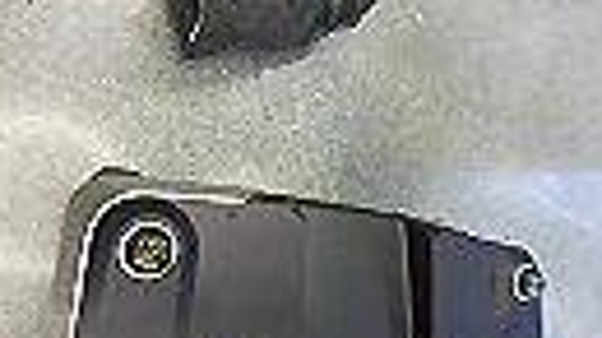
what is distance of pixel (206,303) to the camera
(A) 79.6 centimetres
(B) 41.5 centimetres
B
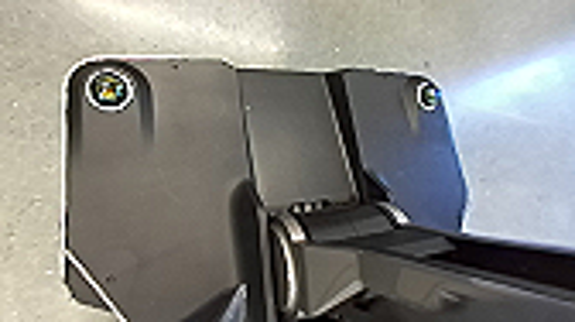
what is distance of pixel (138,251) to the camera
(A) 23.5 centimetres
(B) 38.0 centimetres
B
